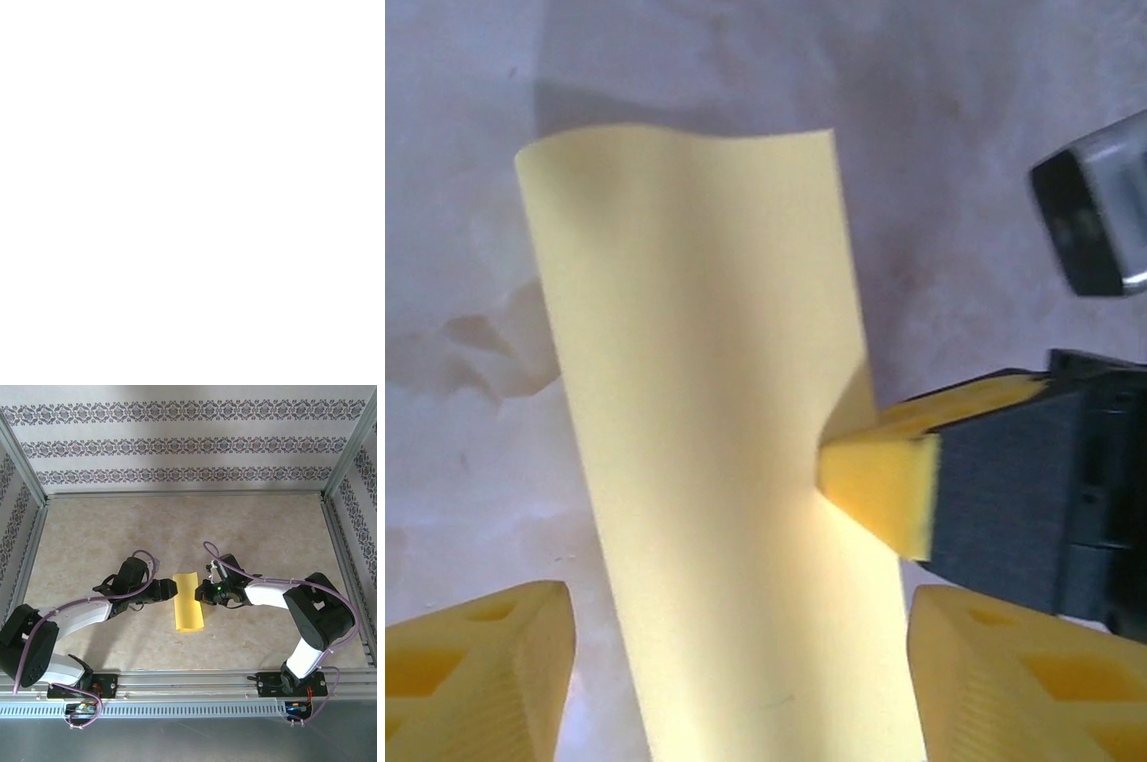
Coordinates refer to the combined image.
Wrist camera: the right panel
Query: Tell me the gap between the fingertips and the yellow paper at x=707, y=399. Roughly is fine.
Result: That's about 3 in.
